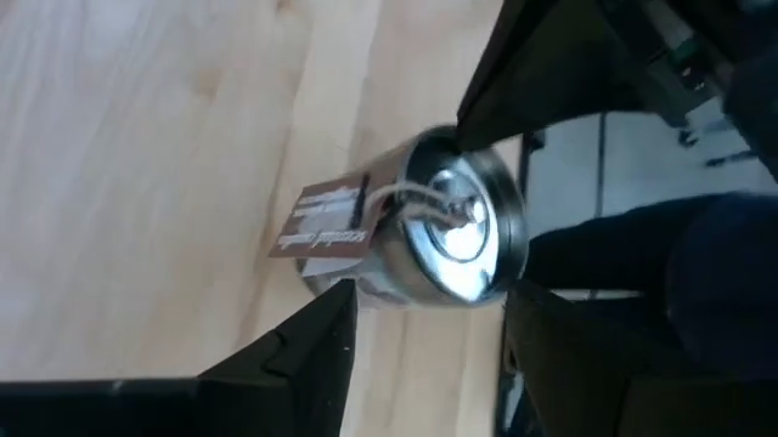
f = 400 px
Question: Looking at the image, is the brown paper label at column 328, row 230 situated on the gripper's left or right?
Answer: left

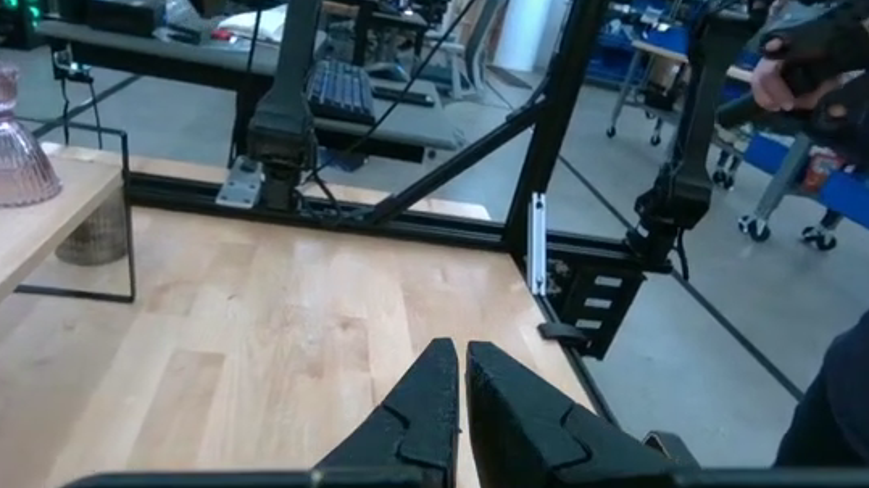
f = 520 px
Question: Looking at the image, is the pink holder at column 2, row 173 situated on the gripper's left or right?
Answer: left

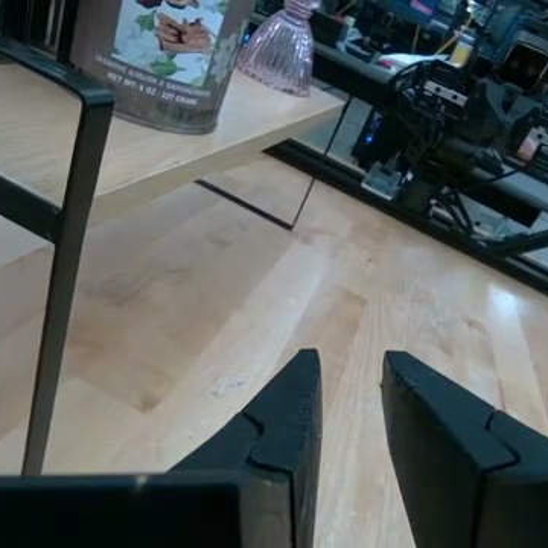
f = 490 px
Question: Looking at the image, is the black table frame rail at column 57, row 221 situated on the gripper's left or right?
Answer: left

